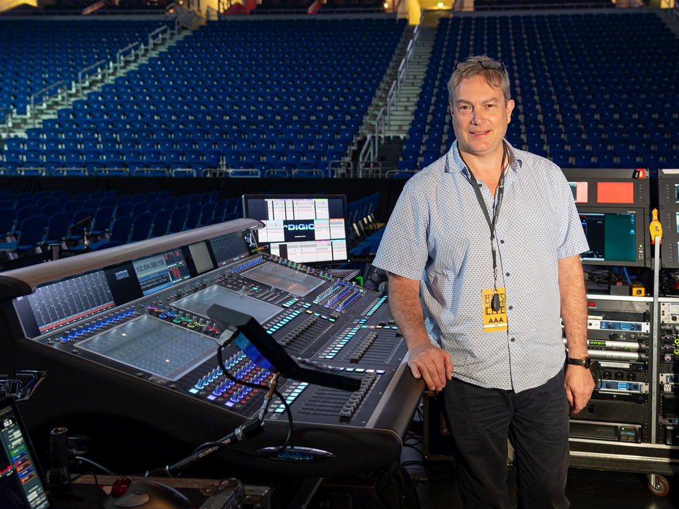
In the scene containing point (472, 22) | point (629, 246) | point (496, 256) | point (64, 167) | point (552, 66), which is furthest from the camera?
point (472, 22)

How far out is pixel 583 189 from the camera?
9.03 ft

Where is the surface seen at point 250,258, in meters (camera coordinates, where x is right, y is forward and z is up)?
(-0.33, 2.38, -0.01)

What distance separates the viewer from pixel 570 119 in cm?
1149

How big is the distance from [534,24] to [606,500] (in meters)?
16.2

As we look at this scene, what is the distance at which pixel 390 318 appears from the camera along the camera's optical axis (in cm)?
220

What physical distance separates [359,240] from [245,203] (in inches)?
197

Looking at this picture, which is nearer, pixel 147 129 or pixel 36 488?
pixel 36 488

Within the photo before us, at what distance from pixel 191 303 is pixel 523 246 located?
898mm

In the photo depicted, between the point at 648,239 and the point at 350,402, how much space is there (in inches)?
71.3

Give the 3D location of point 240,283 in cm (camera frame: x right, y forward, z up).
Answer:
(-32, 209, -9)

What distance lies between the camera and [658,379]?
2666mm

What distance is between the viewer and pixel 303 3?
2031cm

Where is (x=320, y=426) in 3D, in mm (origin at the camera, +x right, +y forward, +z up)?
(-39, 1306, -348)

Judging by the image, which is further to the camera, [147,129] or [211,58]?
[211,58]

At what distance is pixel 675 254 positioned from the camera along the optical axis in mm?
2642

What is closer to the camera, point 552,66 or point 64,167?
point 64,167

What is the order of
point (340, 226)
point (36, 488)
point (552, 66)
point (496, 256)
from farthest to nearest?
1. point (552, 66)
2. point (340, 226)
3. point (496, 256)
4. point (36, 488)

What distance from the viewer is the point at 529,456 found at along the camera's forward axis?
172 cm

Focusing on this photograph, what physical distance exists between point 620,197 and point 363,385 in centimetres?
174

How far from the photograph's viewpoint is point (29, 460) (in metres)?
1.14

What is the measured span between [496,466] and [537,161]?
832mm

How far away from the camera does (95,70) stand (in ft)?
53.9
